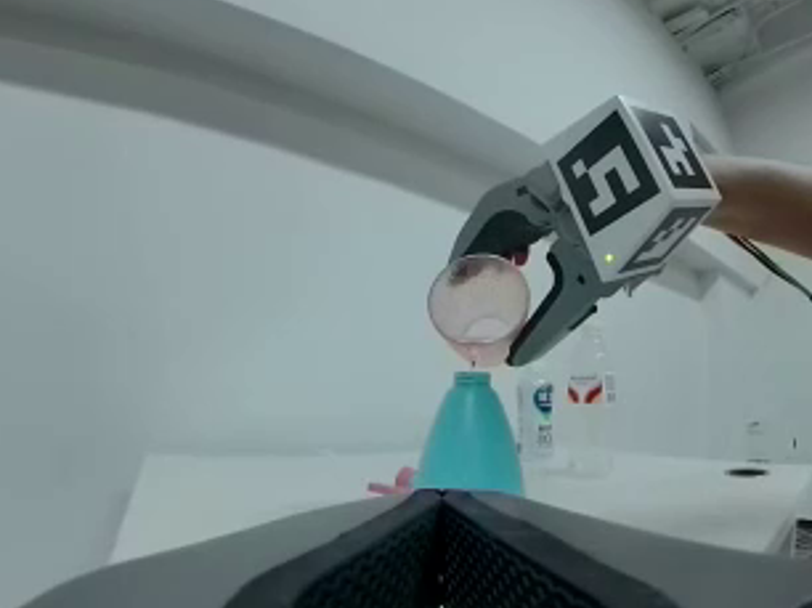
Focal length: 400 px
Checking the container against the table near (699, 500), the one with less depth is the container.
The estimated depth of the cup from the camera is 12.1 inches.
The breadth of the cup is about 3.2 inches.
